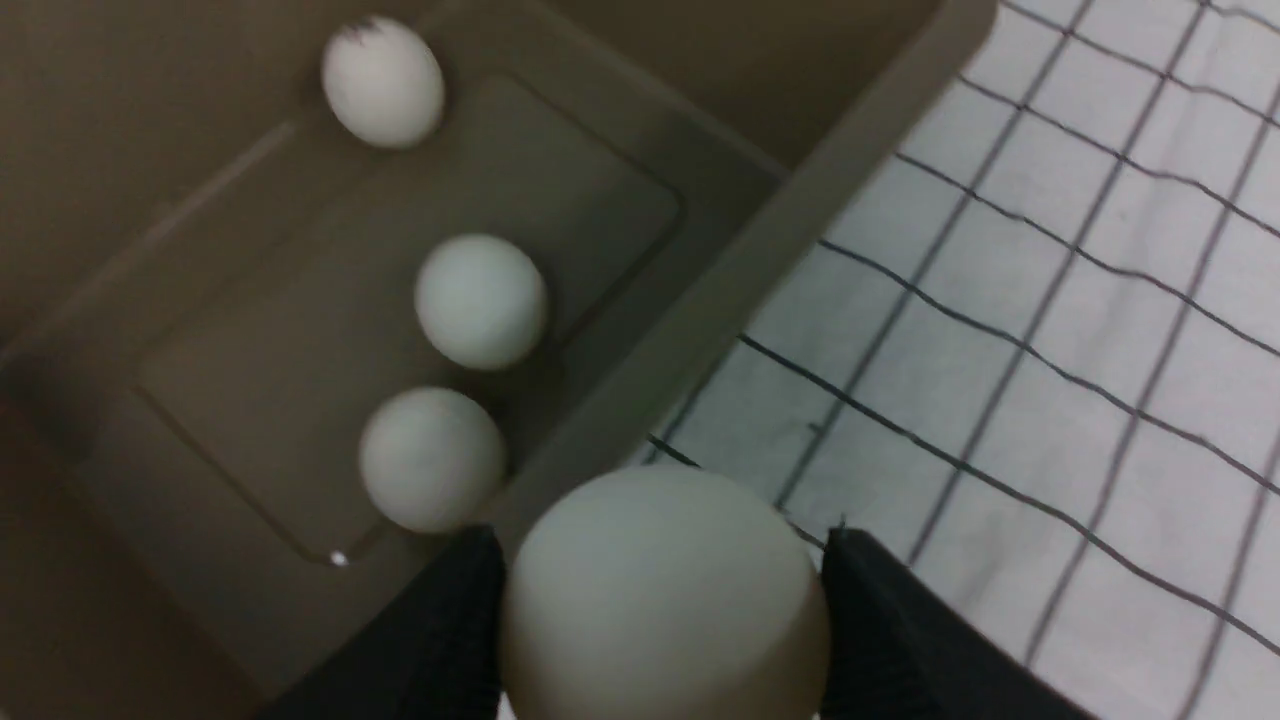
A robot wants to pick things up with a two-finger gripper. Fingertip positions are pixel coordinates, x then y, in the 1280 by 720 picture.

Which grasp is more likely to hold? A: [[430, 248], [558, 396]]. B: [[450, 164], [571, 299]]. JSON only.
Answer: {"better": "A", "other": "slips"}

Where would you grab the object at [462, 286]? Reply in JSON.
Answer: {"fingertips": [[391, 342], [583, 302]]}

